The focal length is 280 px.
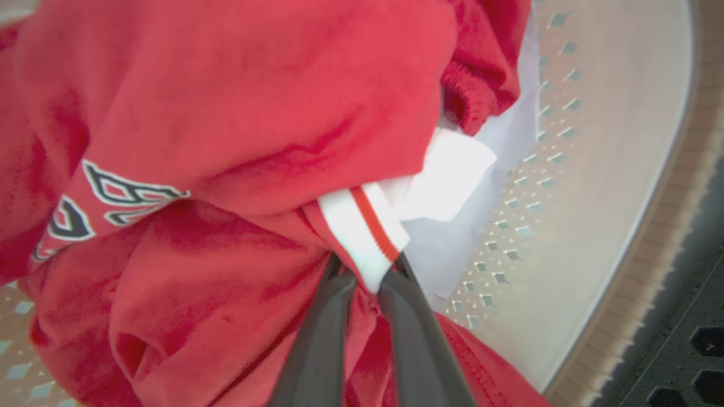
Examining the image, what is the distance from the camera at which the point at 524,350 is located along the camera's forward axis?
0.336 feet

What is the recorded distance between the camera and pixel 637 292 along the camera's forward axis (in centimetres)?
7.8

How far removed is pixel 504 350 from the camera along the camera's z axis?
0.361 ft

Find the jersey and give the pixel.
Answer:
(255, 85)

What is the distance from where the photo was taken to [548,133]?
127 mm

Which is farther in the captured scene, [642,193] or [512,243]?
[512,243]

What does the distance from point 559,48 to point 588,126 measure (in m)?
0.04

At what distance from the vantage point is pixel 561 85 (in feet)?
0.39

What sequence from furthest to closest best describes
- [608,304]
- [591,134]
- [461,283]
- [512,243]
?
[461,283], [512,243], [591,134], [608,304]

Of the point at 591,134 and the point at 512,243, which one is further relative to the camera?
the point at 512,243

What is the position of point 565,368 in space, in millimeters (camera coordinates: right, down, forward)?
(68, 51, 88)

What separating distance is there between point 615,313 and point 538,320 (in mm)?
25

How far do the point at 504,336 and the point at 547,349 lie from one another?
0.02m

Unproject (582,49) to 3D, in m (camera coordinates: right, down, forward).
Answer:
(0.088, -0.067, 0.106)

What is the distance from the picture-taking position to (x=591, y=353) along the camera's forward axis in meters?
0.08

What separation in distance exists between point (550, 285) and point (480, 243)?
4.9 cm

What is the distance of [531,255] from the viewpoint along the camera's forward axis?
117mm

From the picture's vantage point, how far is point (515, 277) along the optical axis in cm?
12.1
